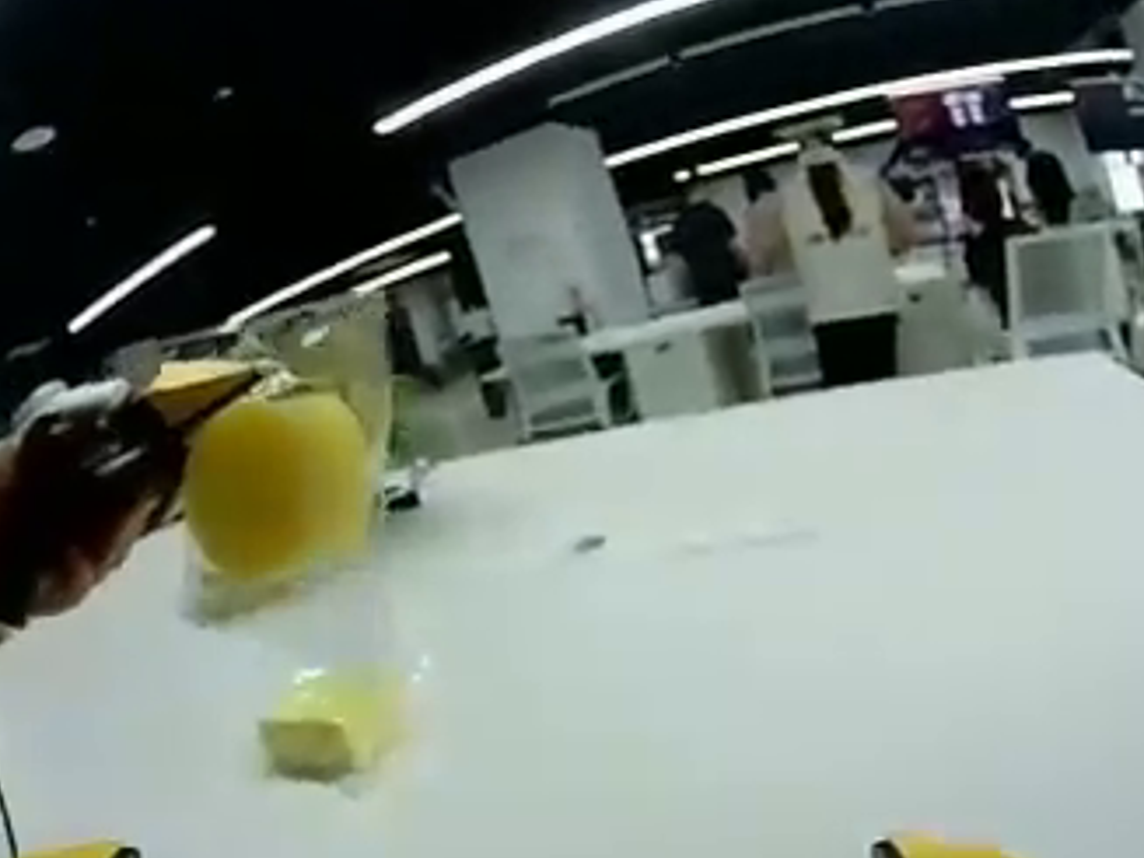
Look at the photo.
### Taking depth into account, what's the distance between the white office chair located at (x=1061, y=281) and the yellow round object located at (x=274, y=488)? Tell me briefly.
Estimated: 2741 millimetres.

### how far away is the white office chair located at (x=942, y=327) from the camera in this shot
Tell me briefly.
Depth: 2661 millimetres.

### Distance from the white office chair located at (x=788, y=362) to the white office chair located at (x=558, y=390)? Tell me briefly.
Estimated: 1170 millimetres.

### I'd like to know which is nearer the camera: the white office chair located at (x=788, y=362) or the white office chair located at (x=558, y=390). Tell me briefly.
Looks like the white office chair located at (x=788, y=362).

